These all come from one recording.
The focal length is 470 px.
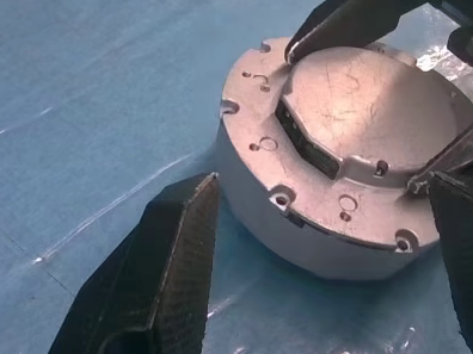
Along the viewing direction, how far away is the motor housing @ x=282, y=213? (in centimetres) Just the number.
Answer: 13.8
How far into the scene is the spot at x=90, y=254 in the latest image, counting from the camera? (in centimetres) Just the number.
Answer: 16.2
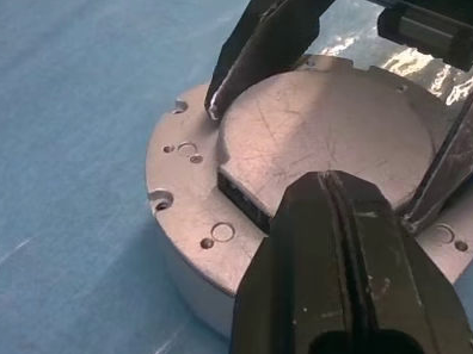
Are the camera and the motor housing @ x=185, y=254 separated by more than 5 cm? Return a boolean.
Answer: True
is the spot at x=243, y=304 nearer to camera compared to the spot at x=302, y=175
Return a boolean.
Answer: True
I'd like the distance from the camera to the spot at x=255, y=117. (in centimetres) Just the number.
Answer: 12.3
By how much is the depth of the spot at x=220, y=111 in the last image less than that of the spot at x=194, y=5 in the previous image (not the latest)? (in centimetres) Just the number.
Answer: 12.9
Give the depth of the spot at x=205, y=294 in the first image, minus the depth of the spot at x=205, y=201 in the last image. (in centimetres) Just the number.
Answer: -2.1
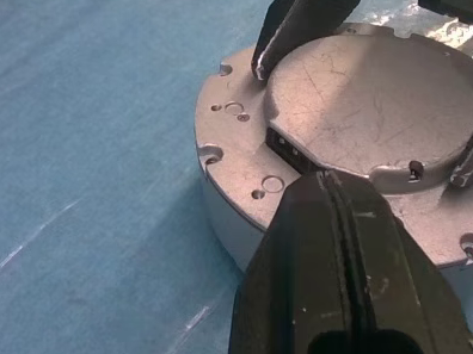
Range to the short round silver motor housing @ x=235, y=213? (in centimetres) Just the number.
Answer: 10.9
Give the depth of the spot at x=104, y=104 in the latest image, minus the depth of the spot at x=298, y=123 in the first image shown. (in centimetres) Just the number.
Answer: 3.5
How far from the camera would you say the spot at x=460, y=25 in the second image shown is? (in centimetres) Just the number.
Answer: 13.8
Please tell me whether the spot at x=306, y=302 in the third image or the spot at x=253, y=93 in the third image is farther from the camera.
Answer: spot at x=253, y=93 in the third image
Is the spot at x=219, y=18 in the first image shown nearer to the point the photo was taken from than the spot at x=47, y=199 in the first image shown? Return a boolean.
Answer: False
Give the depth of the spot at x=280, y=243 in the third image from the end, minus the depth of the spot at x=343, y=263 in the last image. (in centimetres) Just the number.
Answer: 8.2
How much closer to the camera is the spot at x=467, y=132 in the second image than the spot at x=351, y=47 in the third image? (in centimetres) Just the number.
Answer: 3.0
